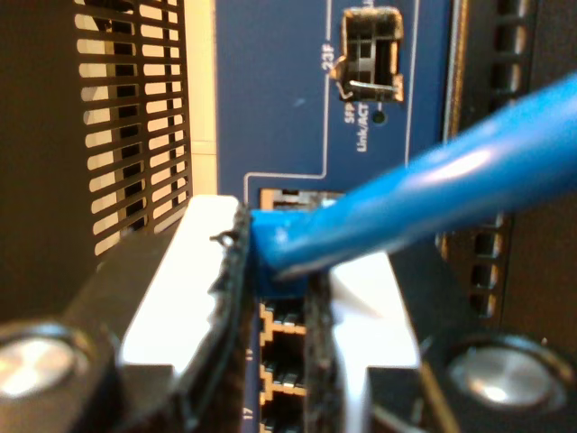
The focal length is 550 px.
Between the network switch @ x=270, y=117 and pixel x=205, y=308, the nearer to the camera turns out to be pixel x=205, y=308.
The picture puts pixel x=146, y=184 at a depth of 43 centimetres.
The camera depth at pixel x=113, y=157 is 37 centimetres.
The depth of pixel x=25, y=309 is 30 centimetres.
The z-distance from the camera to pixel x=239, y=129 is 11 centimetres.
